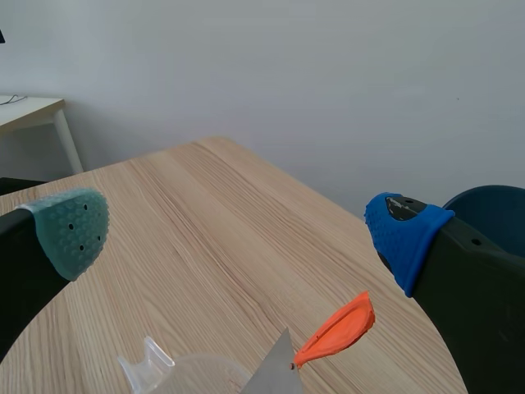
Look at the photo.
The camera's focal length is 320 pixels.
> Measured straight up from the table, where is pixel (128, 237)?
It's 0.0 cm up.
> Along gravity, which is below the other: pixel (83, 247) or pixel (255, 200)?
It's pixel (255, 200).
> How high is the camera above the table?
It's 31.2 cm up.
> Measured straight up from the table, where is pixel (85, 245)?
It's 24.6 cm up.
